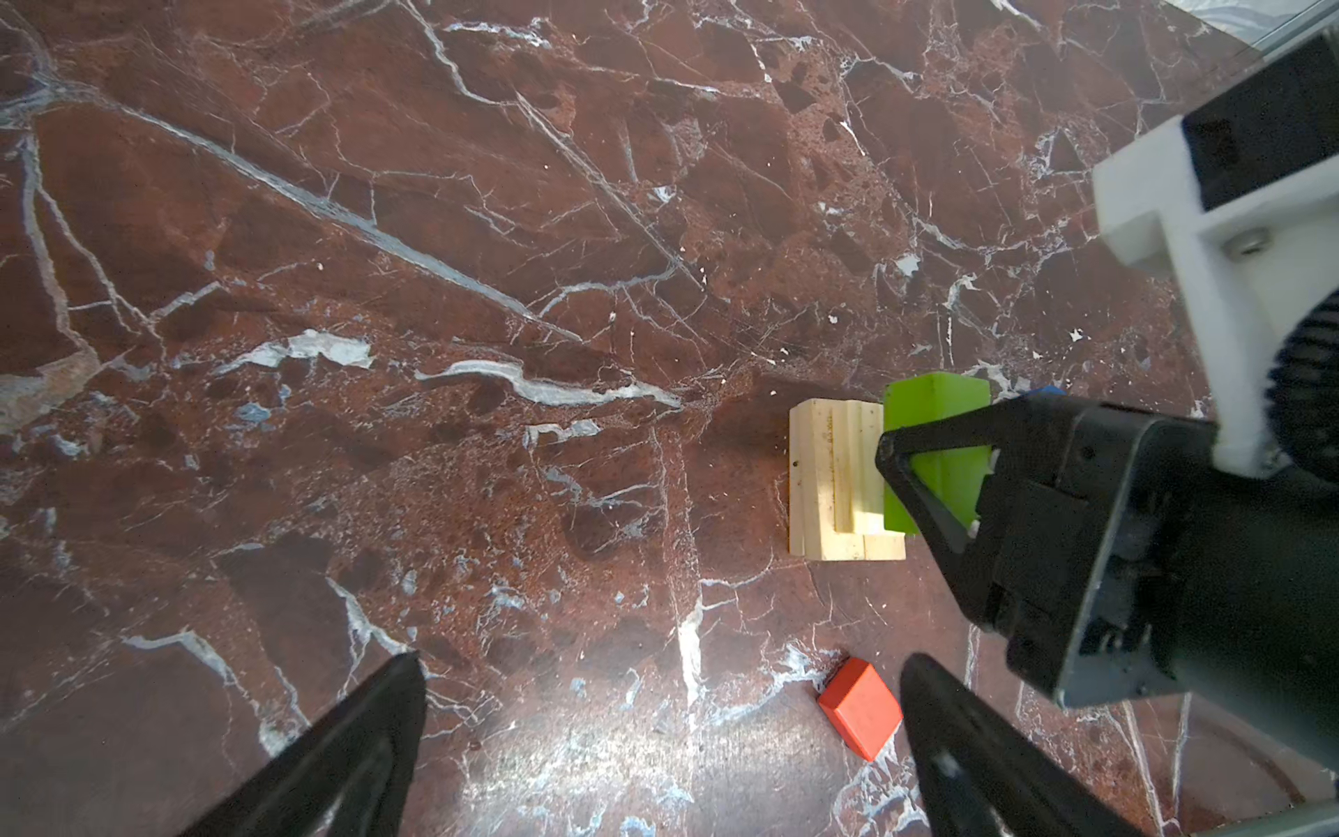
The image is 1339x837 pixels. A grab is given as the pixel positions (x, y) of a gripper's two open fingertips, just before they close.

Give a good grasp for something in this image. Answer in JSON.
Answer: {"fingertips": [[836, 771], [871, 642]]}

